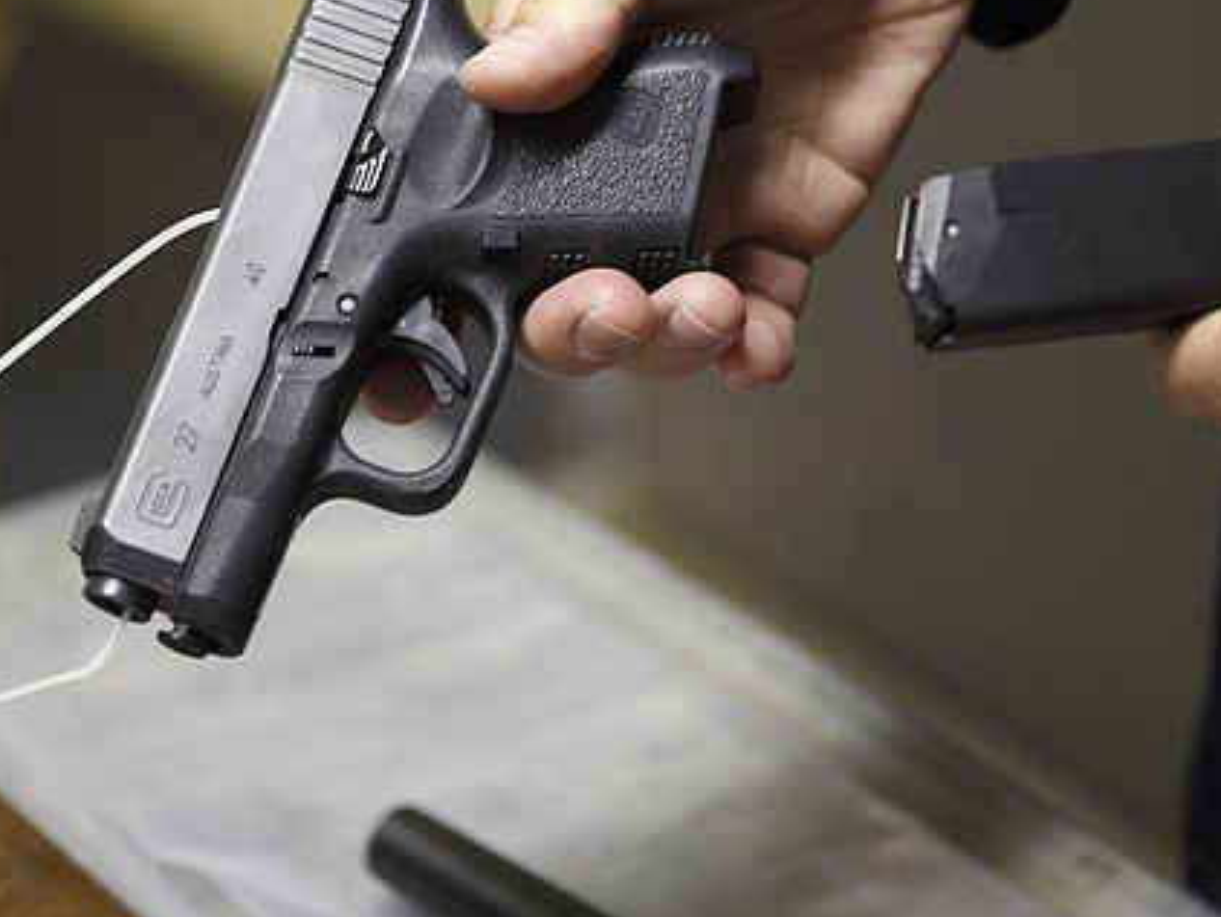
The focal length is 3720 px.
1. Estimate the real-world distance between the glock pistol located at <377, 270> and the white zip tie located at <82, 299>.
8.0 cm
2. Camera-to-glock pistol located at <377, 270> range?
80.4 cm
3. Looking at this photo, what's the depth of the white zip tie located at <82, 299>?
84.4 cm
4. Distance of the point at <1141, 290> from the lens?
76.9 cm
